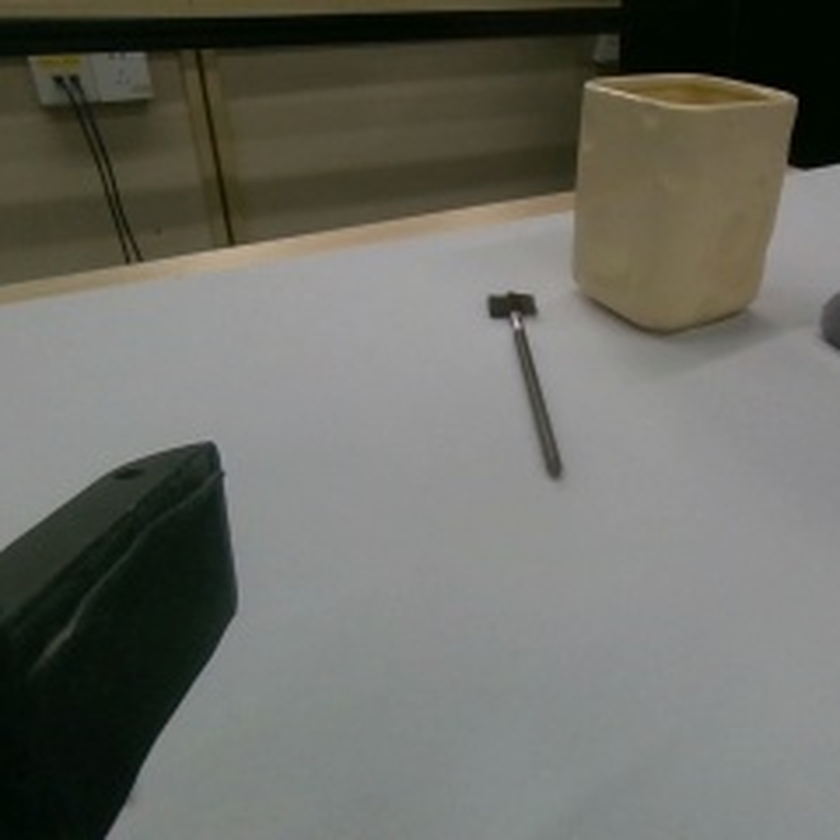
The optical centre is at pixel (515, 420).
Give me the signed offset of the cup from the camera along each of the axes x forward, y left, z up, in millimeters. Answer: (321, -73, 121)
